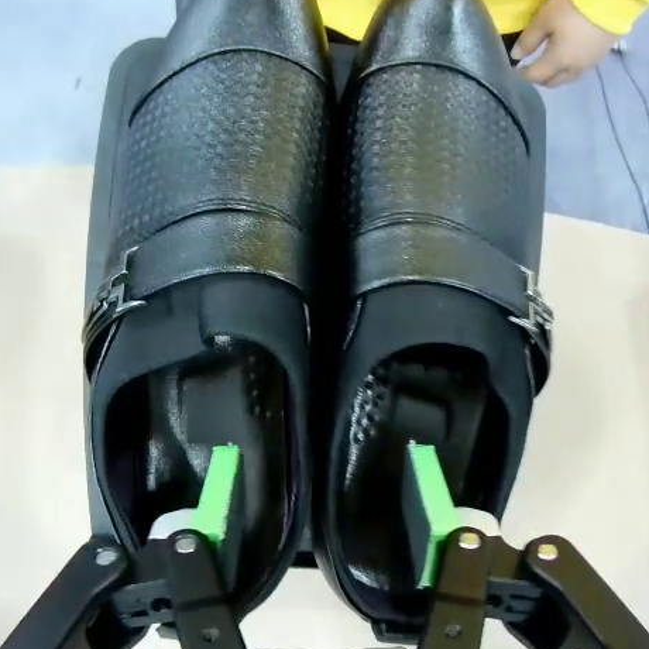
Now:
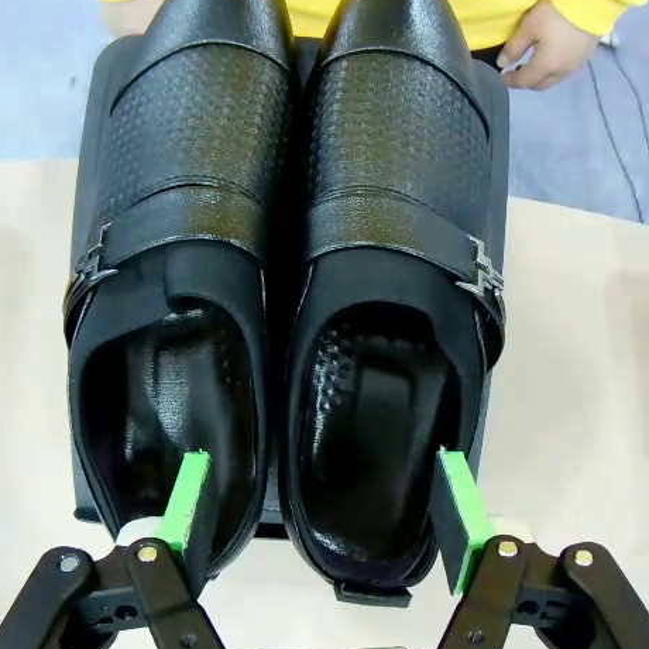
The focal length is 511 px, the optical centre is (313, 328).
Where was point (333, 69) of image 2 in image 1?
[374, 82]
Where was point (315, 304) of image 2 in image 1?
[364, 344]
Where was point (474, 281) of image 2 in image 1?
[527, 315]
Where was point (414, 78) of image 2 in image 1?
[458, 94]
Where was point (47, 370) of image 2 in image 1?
[57, 387]
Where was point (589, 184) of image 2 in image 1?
[596, 189]
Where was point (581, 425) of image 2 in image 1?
[602, 444]
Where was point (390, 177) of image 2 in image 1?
[438, 202]
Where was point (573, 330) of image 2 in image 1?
[595, 348]
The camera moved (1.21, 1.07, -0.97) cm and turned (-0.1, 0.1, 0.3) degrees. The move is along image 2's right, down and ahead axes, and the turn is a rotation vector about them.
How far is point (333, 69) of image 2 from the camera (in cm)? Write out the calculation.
Match in image 1: (374, 82)
Lens distortion: too large to triangulate
Depth by eye ≈ 17.7 cm
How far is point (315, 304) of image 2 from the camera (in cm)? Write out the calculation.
Match in image 1: (364, 344)
Lens distortion: small
Corrected for the turn = (364, 344) rotated by (0.1, -0.1, -0.3) degrees = (363, 343)
Disparity in x = 363 − 315 = 48 px
Pixels from centre = 363 − 313 = 50 px
Depth = (focal length × move right − pixels from centre × move ahead) / disparity = (511 × 1.21 − 50 × (-0.97)) / 48 = (618.31 − (-48.5)) / 48 = 666.81 / 48 = 13.9 cm
